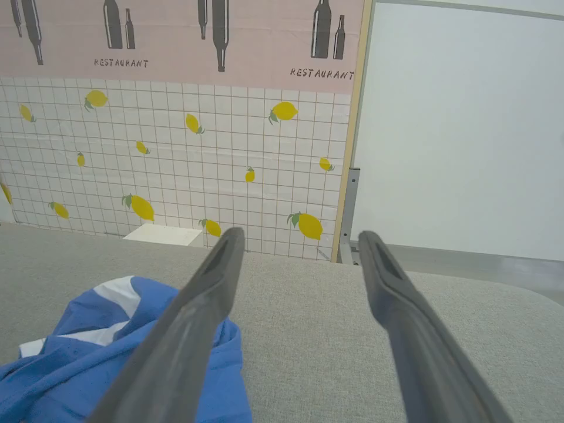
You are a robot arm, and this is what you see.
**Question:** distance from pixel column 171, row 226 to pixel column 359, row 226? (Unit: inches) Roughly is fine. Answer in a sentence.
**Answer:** My estimate is 27 in.

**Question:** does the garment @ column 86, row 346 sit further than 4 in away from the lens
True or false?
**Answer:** true

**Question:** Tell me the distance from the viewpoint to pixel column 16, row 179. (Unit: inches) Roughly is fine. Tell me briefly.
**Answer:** Around 42 in.

